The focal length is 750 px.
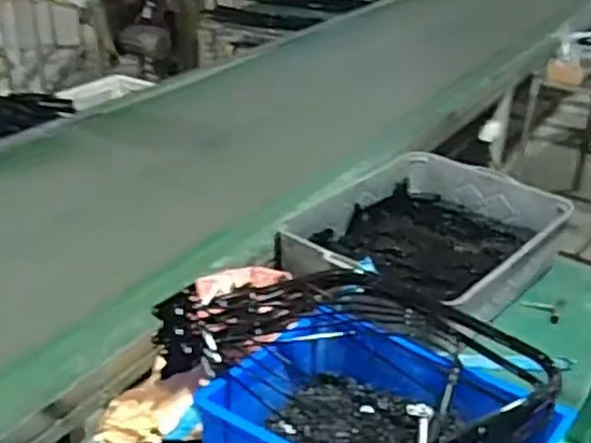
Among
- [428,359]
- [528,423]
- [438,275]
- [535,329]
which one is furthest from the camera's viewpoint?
[438,275]

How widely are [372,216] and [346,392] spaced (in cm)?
64.3

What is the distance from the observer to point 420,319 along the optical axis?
1.143 meters

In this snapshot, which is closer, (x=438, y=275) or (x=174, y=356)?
(x=174, y=356)

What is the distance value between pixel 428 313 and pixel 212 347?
33.9 centimetres

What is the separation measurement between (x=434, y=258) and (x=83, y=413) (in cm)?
84.3

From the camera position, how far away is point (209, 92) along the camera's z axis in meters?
2.373

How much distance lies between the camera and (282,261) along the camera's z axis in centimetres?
149.5

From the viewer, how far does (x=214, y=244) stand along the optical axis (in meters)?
1.527

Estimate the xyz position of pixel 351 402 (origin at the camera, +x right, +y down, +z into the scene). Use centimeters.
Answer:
(8.6, 28.0, 115.4)

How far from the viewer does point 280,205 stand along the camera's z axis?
1.638m

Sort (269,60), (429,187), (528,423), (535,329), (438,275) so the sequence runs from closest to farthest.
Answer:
(528,423), (535,329), (438,275), (429,187), (269,60)

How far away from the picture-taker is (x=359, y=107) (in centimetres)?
259.8

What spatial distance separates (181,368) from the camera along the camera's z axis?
1048 mm

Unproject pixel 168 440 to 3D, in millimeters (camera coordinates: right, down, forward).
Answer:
(-186, 322, 1089)

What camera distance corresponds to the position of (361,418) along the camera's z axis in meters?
1.124

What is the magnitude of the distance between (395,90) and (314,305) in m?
1.819

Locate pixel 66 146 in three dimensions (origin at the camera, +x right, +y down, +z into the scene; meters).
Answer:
(-0.618, -0.204, 2.008)

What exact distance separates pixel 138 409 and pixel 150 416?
2.4cm

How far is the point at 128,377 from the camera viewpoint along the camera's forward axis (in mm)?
1150

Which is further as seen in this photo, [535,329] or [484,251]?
[484,251]

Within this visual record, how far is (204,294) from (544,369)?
0.478m

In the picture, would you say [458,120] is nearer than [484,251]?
No
